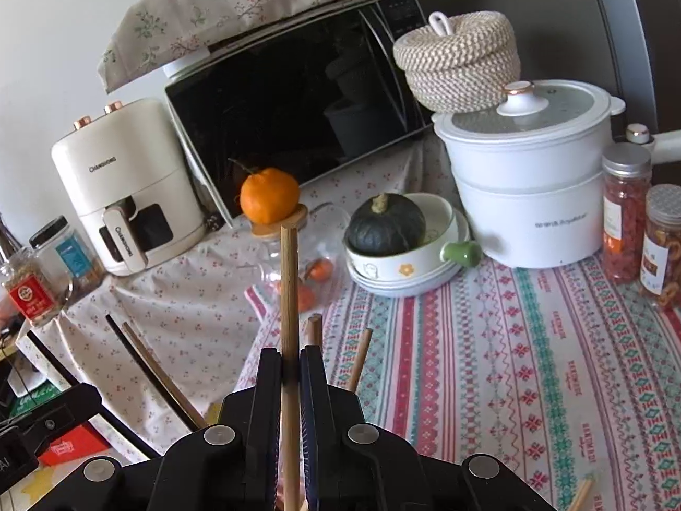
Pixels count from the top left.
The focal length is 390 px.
Query: If I'm looking through this camera, how far away is the squash at pixel (388, 225)? A rough figure will do. Answer in a sentence.
Result: The camera sees the squash at pixel (388, 225) at a depth of 461 mm.
Query: Depth reading at the basket at pixel (458, 63)? A rough figure will do. Answer in a sentence.
Result: The distance between the lens and the basket at pixel (458, 63) is 372 mm.
Query: How wide is the squash at pixel (388, 225) where the fingers would close on it? A rough figure will do. Answer in a sentence.
Result: In reality, the squash at pixel (388, 225) is 99 mm wide.
